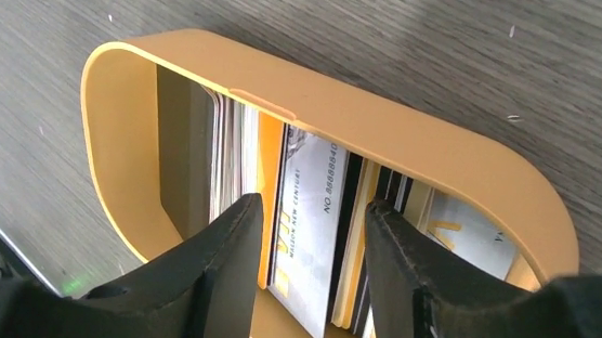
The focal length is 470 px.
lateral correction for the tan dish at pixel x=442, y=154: right
